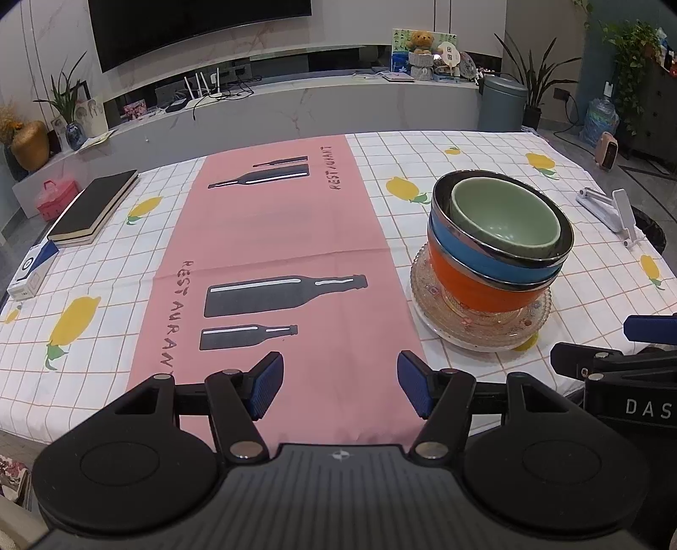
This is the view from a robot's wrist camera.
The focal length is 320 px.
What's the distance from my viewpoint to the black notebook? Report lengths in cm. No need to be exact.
Approximately 45 cm.

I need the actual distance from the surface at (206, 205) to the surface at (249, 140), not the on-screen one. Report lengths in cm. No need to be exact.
They're about 122 cm apart.

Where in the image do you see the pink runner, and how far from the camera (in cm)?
(270, 237), 39 cm

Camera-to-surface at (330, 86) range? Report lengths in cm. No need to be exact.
132 cm or so.

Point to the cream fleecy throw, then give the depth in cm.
There isn't a cream fleecy throw in this view.

